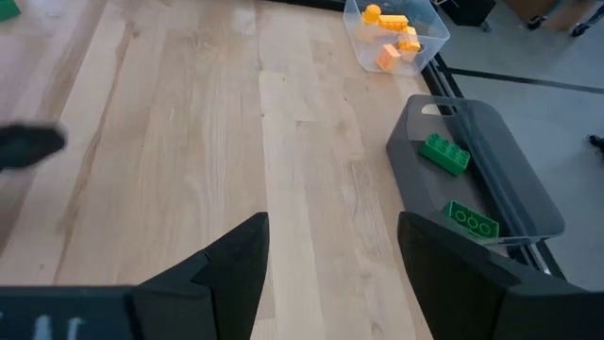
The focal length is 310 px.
farther-by point x=346, y=46 vs point x=224, y=209	21.9 cm
point x=468, y=74 distance from point x=540, y=136	63.0 cm
real distance point x=346, y=46 to point x=17, y=249	52.4 cm
z offset point x=540, y=136 from point x=17, y=249	170.5 cm
extra camera distance point x=468, y=74 compared to point x=39, y=14	176.6 cm
